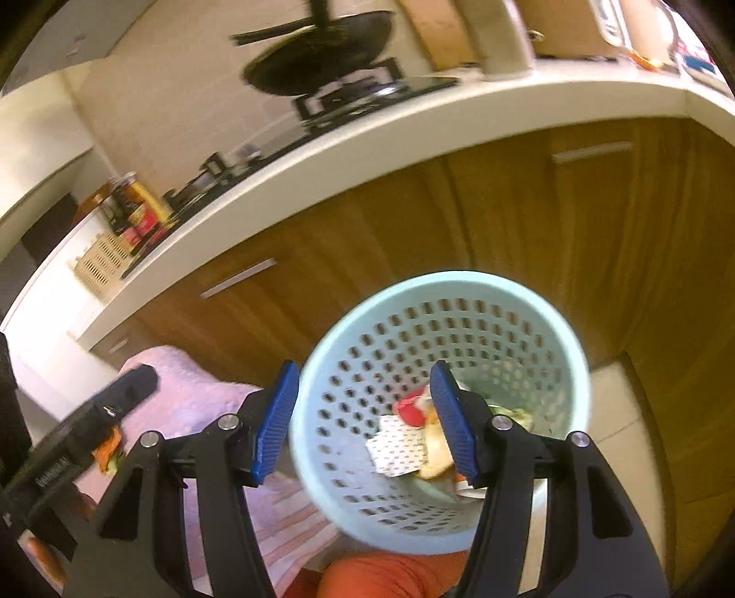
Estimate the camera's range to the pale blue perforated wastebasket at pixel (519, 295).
About 240 mm

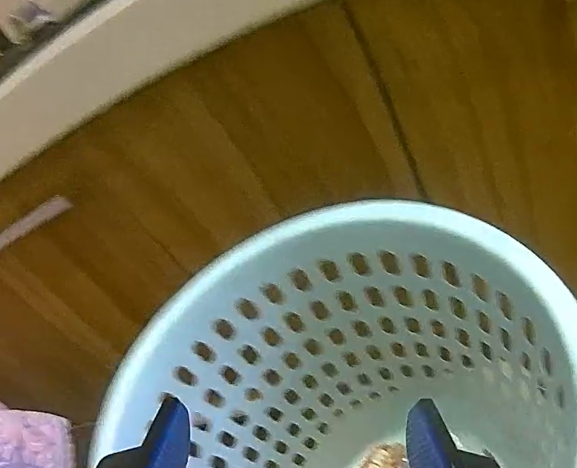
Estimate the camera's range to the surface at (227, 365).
About 330 mm

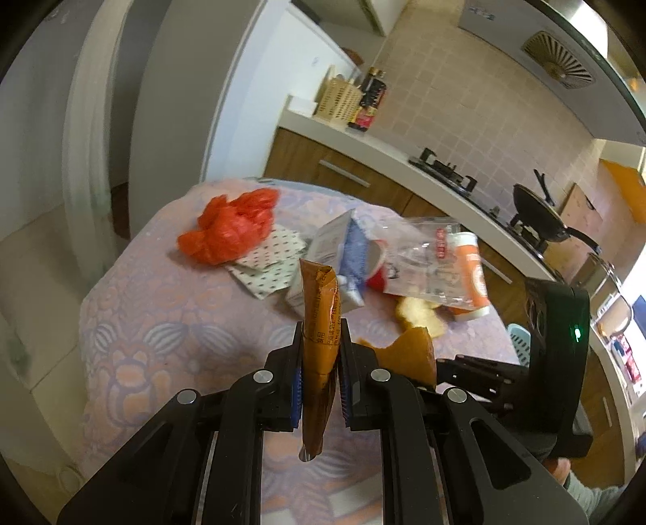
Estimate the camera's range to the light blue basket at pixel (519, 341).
About 550 mm

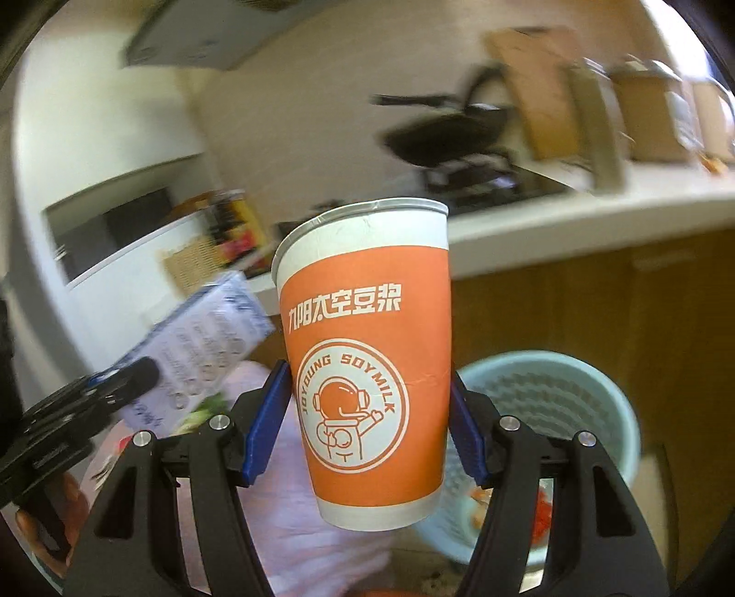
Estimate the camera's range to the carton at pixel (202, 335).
About 157 mm

